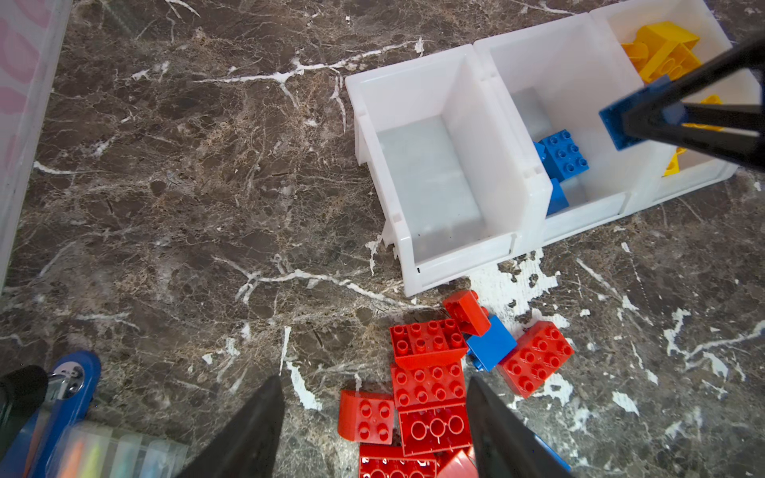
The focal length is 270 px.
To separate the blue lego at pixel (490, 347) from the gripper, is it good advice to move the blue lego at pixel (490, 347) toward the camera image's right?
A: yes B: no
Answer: A: yes
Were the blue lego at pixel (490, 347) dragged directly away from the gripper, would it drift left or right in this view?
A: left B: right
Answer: B: right
